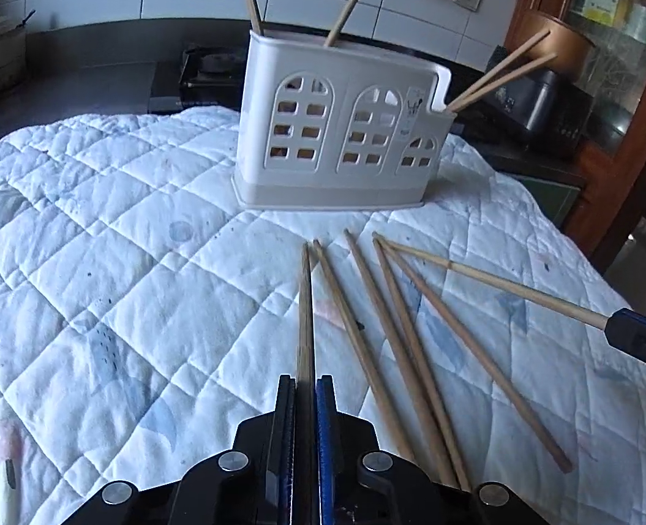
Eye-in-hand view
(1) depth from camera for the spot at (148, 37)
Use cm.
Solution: 76.1 cm
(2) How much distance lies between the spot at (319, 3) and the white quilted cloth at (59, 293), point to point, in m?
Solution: 1.013 m
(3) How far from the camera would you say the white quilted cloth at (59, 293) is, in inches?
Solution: 7.9 in
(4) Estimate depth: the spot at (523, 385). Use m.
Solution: 0.228 m
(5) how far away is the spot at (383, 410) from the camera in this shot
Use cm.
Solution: 19.1 cm
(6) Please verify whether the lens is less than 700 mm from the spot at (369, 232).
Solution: Yes
